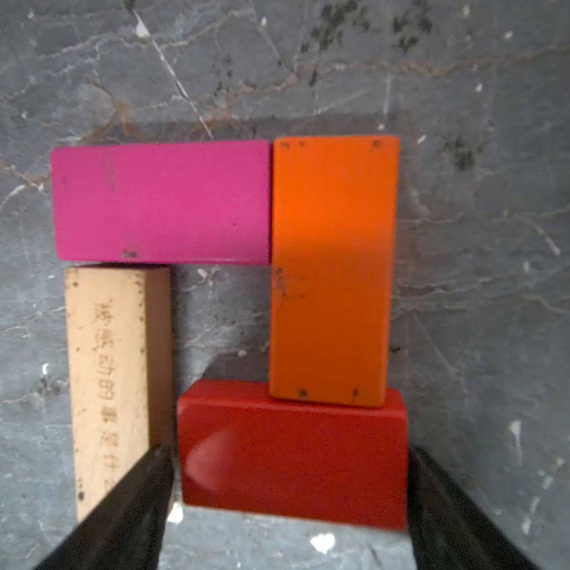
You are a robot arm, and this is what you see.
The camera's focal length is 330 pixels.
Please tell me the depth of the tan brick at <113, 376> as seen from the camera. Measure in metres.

0.094m

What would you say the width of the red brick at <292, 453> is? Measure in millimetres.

29mm

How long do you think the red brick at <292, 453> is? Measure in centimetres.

6.0cm

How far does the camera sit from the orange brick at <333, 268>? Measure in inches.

3.1in

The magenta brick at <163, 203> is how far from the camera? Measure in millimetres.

85mm

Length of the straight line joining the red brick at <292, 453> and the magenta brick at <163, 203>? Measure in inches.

2.7in

